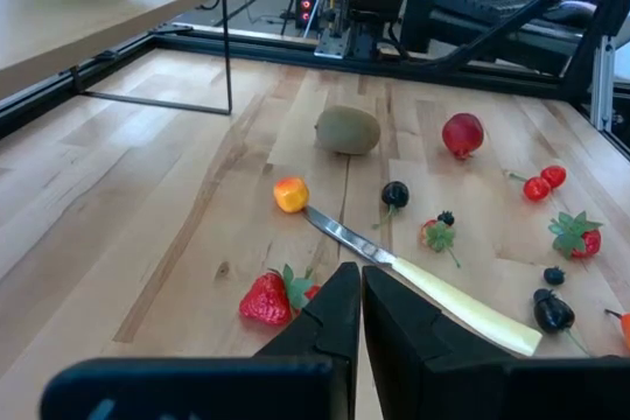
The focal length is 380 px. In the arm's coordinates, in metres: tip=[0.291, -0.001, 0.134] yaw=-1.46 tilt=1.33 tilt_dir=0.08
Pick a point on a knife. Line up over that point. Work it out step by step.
Knife: pixel (421, 271)
Going straight down, the gripper lands: below the image
Gap right in the image ≈ 0.073 m
Gap up in the image ≈ 0.132 m
Image right, in the arm's axes = (cos(yaw), sin(yaw)) = (cos(-1.46), sin(-1.46)) = (0.111, -0.994)
Image up, in the arm's axes = (-sin(yaw), cos(yaw)) = (0.994, 0.111)
Move = gap right × image right + gap up × image up = 0.073 × (0.111, -0.994) + 0.132 × (0.994, 0.111) = (0.139, -0.058) m
Goal = tip + move = (0.291, -0.001) + (0.139, -0.058) = (0.430, -0.059) m
Length of the move = √(0.139² + (-0.058)²) = 0.151 m
Already lined up (within 0.02 m)? 0.151 ≥ 0.02, so no
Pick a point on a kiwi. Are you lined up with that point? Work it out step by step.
Kiwi: pixel (347, 131)
Going straight down, the gripper lands: below the image
Gap right in the image ≈ 0.020 m
Gap up in the image ≈ 0.306 m
Image right, in the arm's axes = (cos(yaw), sin(yaw)) = (cos(-1.46), sin(-1.46)) = (0.111, -0.994)
Image up, in the arm's axes = (-sin(yaw), cos(yaw)) = (0.994, 0.111)
Move = gap right × image right + gap up × image up = 0.020 × (0.111, -0.994) + 0.306 × (0.994, 0.111) = (0.306, 0.014) m
Goal = tip + move = (0.291, -0.001) + (0.306, 0.014) = (0.597, 0.013) m
Length of the move = √(0.306² + 0.014²) = 0.306 m
Lined up (within 0.02 m)? 0.306 ≥ 0.02, so no
